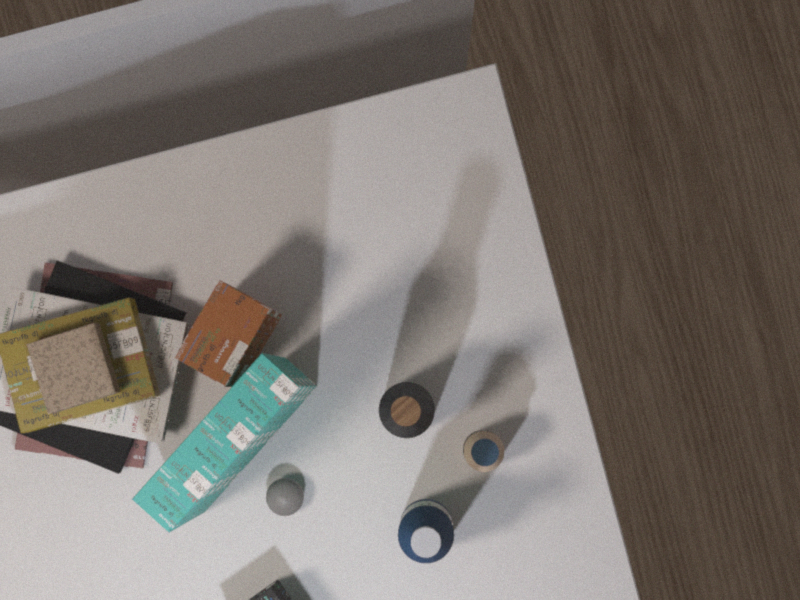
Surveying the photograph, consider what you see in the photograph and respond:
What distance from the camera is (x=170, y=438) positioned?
2.113 meters

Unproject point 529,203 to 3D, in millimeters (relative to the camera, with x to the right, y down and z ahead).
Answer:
(147, -110, 2119)

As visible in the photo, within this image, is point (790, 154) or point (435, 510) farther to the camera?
point (790, 154)

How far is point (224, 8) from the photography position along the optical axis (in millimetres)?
2014

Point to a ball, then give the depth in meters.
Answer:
(284, 497), 2.065 meters

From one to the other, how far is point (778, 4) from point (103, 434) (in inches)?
56.58

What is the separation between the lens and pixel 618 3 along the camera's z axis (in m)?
2.978

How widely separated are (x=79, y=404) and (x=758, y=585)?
4.424ft

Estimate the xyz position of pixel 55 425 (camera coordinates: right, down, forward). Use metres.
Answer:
(-0.385, 0.140, 2.081)

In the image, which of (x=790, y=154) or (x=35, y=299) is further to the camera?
(x=790, y=154)

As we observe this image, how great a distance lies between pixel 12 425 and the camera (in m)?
2.081

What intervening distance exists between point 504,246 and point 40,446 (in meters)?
0.572

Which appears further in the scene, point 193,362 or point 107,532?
point 107,532

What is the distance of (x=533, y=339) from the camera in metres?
2.112

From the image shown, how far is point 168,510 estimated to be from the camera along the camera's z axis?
1.813 metres

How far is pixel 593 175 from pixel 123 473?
3.703 feet

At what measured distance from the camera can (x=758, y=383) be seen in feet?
9.670

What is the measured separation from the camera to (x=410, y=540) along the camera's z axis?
1.928 meters

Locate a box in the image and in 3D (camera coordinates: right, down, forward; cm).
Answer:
(73, 368), at (-34.8, 7.3, 198.2)
